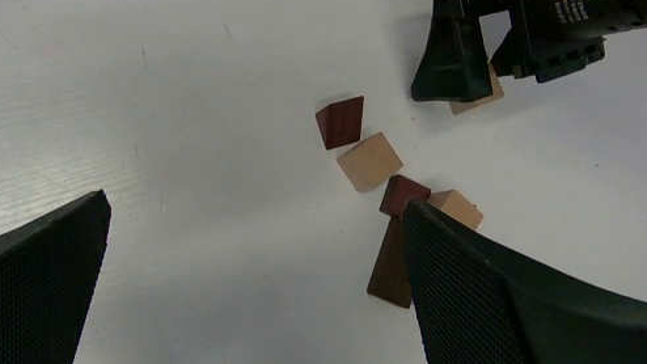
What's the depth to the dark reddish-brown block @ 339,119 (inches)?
I'd estimate 14.7 in.

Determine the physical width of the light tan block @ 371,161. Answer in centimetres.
Maybe 3.8 cm.

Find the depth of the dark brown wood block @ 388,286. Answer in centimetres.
About 36.9 cm from the camera.

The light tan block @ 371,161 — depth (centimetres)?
36.1 cm from the camera.

